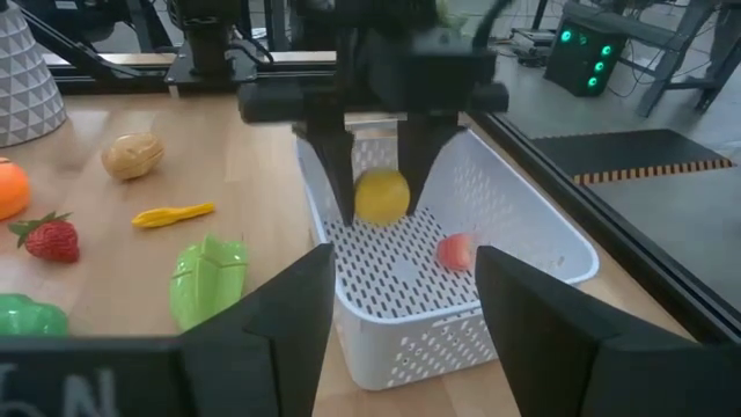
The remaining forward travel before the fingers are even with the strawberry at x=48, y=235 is 0.156 m.
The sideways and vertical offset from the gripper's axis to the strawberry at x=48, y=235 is 0.249 m to the left and 0.062 m down.
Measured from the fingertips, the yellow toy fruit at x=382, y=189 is 0.161 m away.
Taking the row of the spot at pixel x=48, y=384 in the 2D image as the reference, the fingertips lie above it.
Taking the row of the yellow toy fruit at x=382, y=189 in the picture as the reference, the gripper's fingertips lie below it.
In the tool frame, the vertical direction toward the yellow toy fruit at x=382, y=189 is down.
